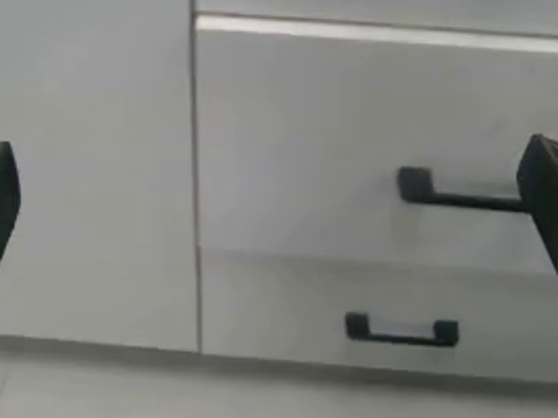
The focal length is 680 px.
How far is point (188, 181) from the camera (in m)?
0.492
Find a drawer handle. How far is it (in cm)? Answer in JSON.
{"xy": [379, 331], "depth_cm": 65.0}
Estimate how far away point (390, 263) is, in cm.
55.6
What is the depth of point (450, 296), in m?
0.594
